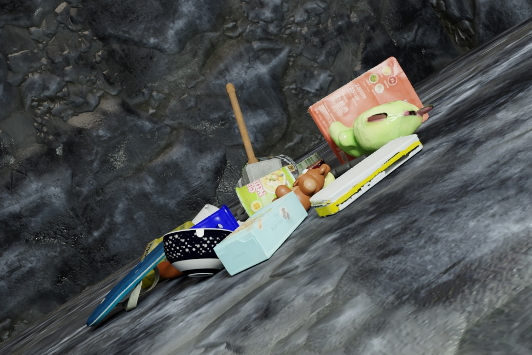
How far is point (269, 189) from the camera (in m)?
1.008
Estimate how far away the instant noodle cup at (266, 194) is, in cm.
94.8
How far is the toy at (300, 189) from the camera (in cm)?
87.5
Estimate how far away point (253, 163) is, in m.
1.142
